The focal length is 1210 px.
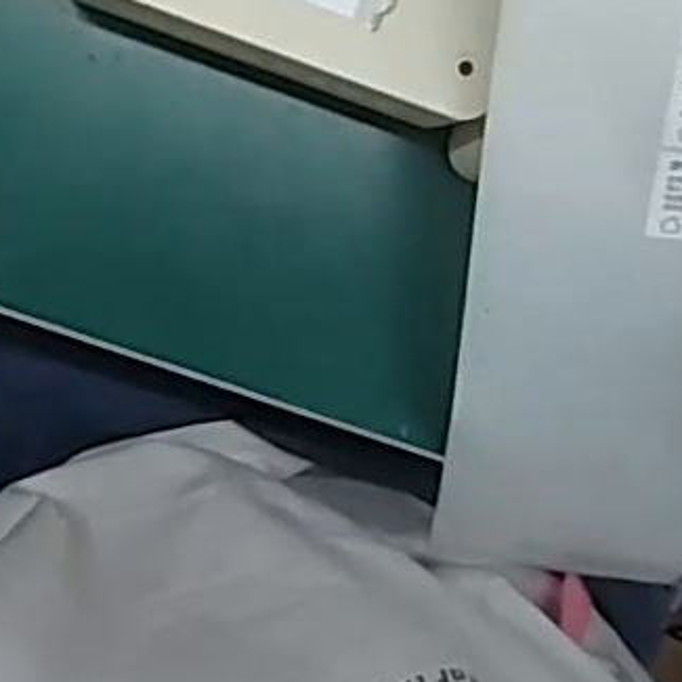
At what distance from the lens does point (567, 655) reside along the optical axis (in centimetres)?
44.5

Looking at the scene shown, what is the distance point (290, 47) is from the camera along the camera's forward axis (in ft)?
1.154

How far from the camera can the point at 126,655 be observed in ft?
1.300

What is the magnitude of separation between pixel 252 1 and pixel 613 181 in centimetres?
12.8

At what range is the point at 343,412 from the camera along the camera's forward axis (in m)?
0.422

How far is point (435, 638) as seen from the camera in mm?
415

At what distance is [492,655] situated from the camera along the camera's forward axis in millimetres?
422

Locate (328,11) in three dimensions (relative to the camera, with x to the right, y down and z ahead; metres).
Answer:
(-0.004, -0.097, 0.348)

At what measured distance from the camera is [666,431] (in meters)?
0.422

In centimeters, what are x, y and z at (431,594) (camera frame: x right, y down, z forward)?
(3.3, 8.9, 45.2)

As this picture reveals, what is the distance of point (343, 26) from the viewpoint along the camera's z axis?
13.82 inches

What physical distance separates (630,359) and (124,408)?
26.2 cm

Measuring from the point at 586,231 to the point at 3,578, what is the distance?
0.740 ft

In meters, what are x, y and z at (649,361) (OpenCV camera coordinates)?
(0.103, 0.006, 0.409)

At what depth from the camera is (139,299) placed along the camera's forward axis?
0.404 meters

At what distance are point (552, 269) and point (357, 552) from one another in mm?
131
